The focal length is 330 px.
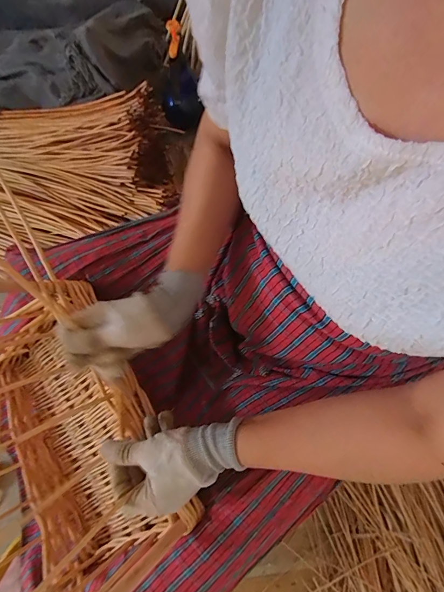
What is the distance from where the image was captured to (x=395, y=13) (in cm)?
15.4

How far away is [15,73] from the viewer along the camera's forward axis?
912 millimetres

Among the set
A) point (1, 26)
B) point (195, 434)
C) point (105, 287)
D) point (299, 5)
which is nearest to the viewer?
point (299, 5)

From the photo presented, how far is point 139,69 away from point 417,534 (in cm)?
136.5

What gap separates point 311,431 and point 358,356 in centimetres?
10.5

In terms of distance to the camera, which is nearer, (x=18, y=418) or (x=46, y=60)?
(x=18, y=418)

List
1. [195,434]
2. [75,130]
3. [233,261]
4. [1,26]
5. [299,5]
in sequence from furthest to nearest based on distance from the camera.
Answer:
[1,26]
[75,130]
[233,261]
[195,434]
[299,5]

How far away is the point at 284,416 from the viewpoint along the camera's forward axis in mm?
345

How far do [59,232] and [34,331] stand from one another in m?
0.42

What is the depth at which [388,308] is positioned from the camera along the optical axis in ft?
0.70

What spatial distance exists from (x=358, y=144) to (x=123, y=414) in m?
0.38

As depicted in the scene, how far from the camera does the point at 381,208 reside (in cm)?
19.3

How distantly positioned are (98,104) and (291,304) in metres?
0.84

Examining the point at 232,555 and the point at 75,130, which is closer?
the point at 232,555

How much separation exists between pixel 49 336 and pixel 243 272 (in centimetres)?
35.1

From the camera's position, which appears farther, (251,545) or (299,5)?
(251,545)

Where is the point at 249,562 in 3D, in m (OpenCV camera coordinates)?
(0.033, 0.315, 0.387)

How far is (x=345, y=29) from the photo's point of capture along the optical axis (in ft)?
0.57

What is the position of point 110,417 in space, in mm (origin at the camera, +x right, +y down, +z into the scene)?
(-165, 180, 485)

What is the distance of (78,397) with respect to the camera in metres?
0.53

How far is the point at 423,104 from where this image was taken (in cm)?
15.5

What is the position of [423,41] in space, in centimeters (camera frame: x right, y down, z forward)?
(9.1, -11.5, 14.8)

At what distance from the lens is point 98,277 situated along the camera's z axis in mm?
490
